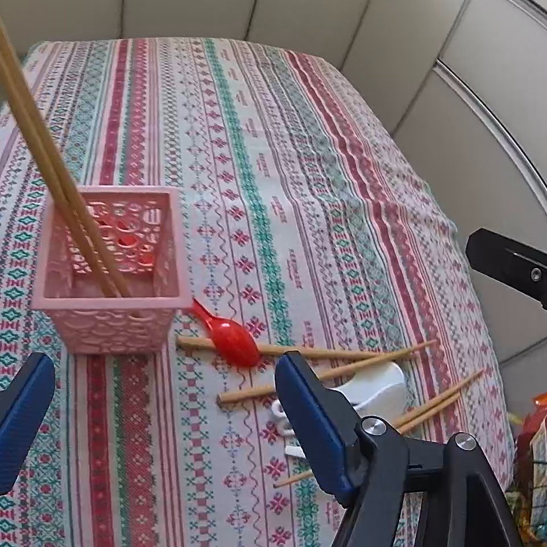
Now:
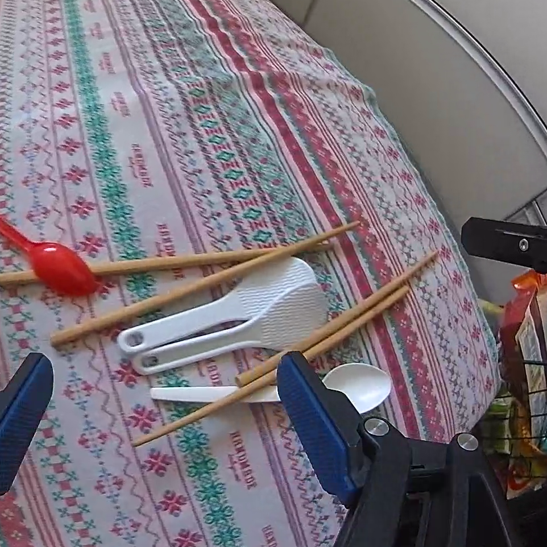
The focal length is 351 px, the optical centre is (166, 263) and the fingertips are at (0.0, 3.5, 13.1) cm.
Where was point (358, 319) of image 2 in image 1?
[424, 414]
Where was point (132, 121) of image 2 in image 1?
[288, 228]
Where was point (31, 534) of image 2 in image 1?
out of view
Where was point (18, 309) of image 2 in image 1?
[192, 368]
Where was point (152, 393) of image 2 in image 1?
[285, 450]
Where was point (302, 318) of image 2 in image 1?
[390, 409]
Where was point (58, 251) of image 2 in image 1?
[232, 327]
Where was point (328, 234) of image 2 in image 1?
[414, 348]
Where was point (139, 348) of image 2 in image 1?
[285, 415]
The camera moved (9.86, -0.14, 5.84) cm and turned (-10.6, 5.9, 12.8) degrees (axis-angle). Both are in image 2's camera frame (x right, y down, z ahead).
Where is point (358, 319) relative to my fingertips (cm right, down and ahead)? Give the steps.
Same point in image 1: (424, 414)
Lens distortion: too large to triangulate
Estimated depth ≈ 22.4 cm
Right of the camera ≈ 13.8 cm
Down from the camera ≈ 4.0 cm
Offset = (right, down, depth) - fingertips = (13.8, 4.0, 22.4) - (0.0, 3.5, 13.1) = (13.8, 0.5, 9.3) cm
If I closed now, would that point be between the fingertips? no
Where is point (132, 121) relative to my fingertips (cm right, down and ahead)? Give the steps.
Same point in image 1: (288, 228)
Lens distortion: too large to triangulate
Estimated depth ≈ 27.3 cm
Right of the camera ≈ -2.8 cm
Down from the camera ≈ -11.8 cm
Offset = (right, down, depth) - fingertips = (-2.8, -11.8, 27.3) - (0.0, 3.5, 13.1) = (-2.8, -15.3, 14.2) cm
If I closed now, would that point be between the fingertips? no
